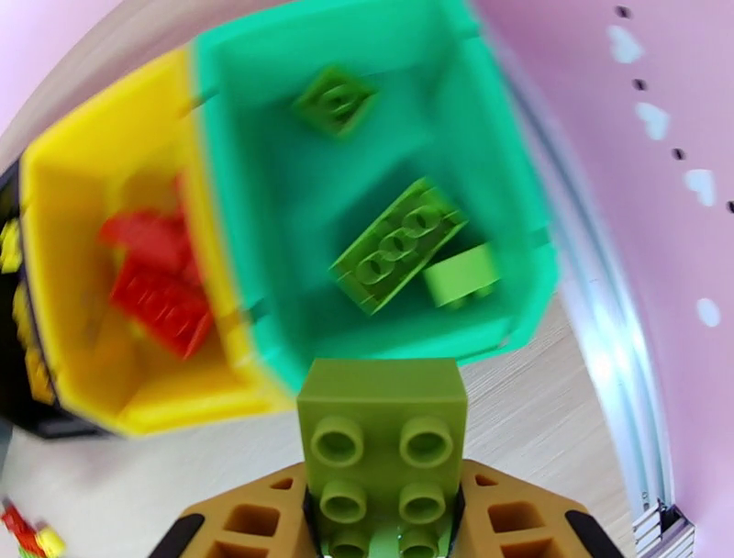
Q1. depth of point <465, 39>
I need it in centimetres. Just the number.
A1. 13.0

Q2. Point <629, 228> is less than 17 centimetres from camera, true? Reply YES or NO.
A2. NO

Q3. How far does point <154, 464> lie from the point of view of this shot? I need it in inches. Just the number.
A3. 8.9

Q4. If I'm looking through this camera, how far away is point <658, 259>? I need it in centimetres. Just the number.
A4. 21.7

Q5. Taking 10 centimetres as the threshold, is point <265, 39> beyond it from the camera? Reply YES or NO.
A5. YES

